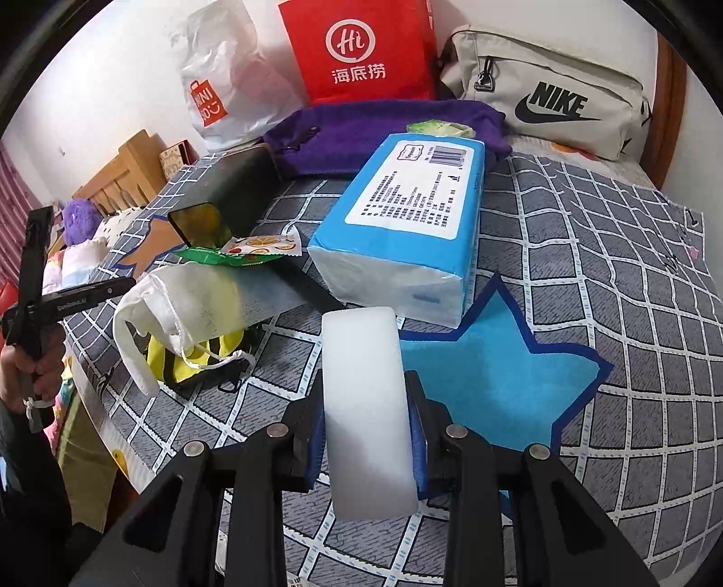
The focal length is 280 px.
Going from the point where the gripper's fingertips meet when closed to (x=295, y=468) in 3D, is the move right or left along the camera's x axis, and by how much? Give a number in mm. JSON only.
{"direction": "left", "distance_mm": 21}

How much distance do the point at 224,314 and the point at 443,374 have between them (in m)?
0.140

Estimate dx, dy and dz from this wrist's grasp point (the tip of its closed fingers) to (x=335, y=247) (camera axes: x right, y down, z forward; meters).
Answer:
(-0.019, -0.069, 0.019)

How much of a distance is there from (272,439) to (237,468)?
15 mm

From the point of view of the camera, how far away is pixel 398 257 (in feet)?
0.445

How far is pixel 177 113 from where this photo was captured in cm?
56.1

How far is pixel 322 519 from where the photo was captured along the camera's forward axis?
0.116 m

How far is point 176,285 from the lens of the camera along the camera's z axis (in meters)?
0.161

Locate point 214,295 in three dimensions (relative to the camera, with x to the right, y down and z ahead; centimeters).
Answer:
(-10.3, -0.8, 16.7)

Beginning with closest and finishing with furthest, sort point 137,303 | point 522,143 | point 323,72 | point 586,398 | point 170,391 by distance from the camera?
1. point 586,398
2. point 137,303
3. point 170,391
4. point 522,143
5. point 323,72

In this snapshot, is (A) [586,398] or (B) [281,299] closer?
(A) [586,398]

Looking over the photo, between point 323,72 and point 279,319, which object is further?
point 323,72

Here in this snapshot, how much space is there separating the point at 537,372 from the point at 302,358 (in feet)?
0.474

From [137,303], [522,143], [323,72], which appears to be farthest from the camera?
[323,72]

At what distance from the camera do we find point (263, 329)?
0.625 ft

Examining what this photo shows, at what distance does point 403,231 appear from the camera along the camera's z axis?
0.143 meters

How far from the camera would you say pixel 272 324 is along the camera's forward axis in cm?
19.1

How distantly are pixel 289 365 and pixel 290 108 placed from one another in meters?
0.493

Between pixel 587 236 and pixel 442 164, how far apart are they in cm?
14.7

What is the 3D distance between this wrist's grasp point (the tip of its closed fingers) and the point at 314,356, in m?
0.055

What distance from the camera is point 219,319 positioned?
6.28 inches

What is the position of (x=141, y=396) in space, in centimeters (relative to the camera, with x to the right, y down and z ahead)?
(-19.6, 7.7, 17.4)

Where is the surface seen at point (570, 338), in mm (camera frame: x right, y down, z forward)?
(125, 19, 137)

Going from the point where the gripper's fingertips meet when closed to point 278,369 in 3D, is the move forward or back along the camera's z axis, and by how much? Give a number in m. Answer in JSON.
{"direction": "forward", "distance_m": 0.043}

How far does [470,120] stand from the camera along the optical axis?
11.95 inches

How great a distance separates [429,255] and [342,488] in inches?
4.29

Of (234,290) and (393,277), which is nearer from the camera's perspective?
(393,277)
